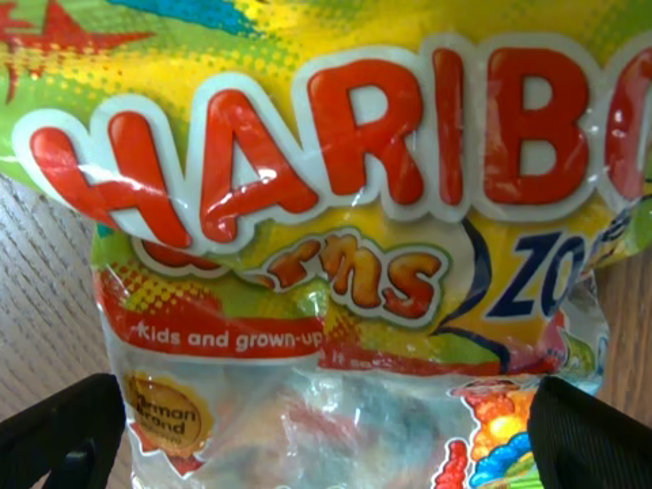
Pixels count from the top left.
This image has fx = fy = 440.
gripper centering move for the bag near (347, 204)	0.5 centimeters to the right, 4.7 centimeters up
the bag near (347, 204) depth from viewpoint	6.9 centimeters
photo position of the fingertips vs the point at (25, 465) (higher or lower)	higher
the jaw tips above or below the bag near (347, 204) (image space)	below
